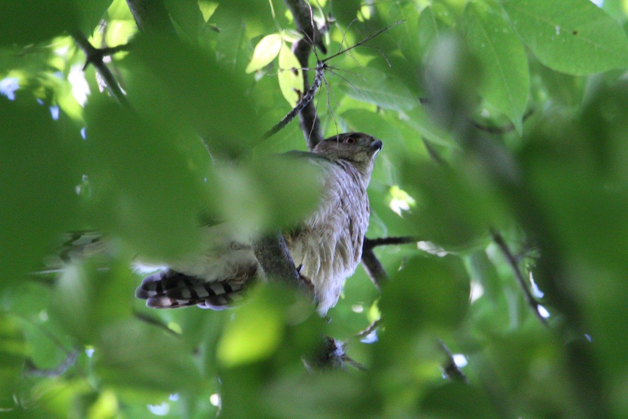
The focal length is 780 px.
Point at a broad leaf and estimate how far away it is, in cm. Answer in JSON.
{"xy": [378, 89], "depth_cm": 92.0}
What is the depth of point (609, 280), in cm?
43.7
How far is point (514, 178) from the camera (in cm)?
45.4
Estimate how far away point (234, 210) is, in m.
0.485
